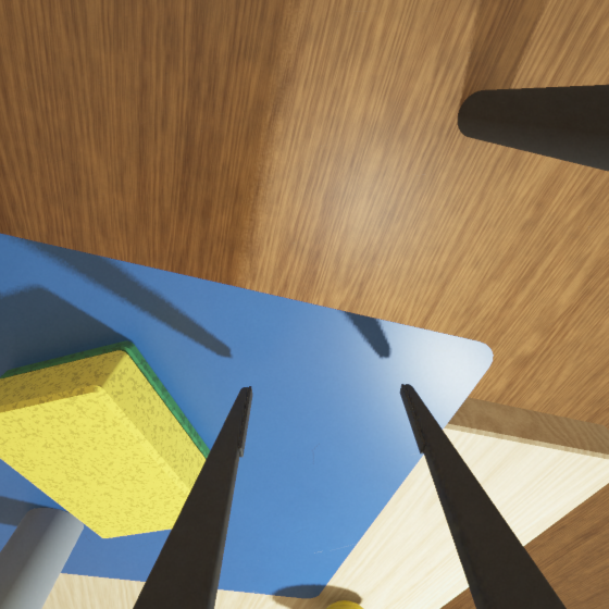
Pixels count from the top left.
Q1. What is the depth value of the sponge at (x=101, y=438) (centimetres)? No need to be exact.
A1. about 15 centimetres

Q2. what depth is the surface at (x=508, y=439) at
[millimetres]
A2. about 194 millimetres

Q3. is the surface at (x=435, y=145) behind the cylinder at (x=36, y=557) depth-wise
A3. yes

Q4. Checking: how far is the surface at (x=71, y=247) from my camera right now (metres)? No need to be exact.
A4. about 0.88 metres

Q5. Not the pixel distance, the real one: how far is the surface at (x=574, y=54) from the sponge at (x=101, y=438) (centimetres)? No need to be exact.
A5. about 98 centimetres

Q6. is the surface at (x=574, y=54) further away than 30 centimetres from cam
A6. yes

